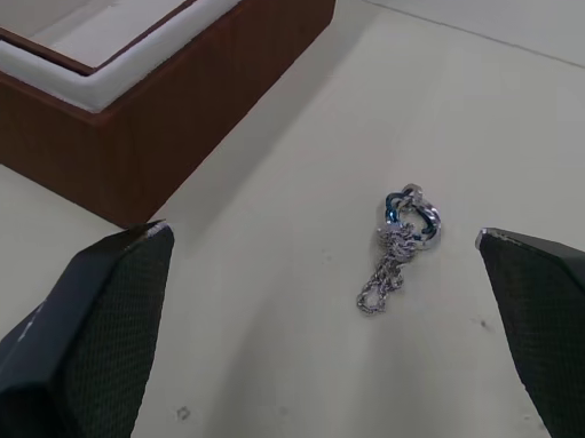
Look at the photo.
Query: What's nearer the camera in this picture, point (411, 111) or point (344, 335)?
Result: Closer: point (344, 335)
Query: For this image, determine the depth of point (64, 320).
Result: Looks like 61 millimeters.
Query: Distance from point (64, 320) to point (139, 183)?
Result: About 87 millimeters, straight-line.
Query: Measure the straight-line distance from point (411, 111) to point (344, 225).
Result: About 77 millimeters apart.
Query: What is the distance between the camera and point (218, 169)?
Result: 173 millimeters or so.
Query: distance camera point (355, 22)
Result: It's 246 millimeters away.
